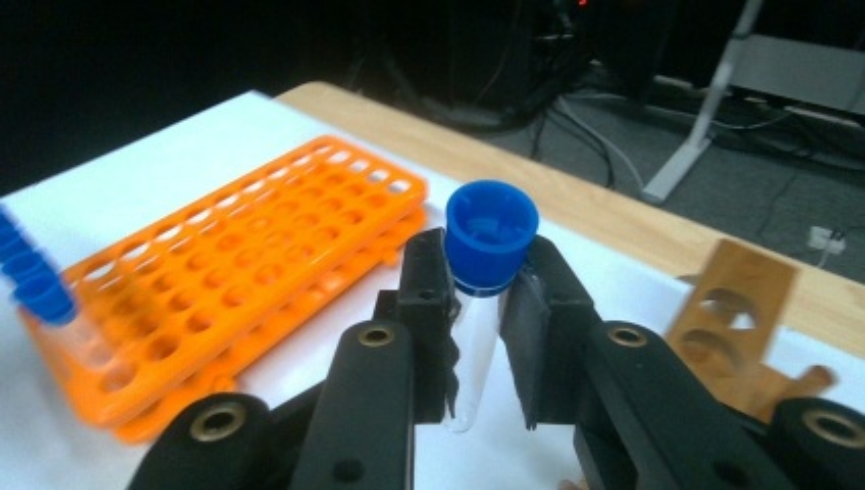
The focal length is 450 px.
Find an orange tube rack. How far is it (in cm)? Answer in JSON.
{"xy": [205, 286], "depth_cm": 26.6}
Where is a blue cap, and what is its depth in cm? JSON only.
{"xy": [43, 295], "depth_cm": 17.4}
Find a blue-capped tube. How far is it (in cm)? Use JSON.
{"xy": [490, 209], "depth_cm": 7.1}
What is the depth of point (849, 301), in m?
0.32
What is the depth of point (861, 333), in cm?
30.0
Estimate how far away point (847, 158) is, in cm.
147.8
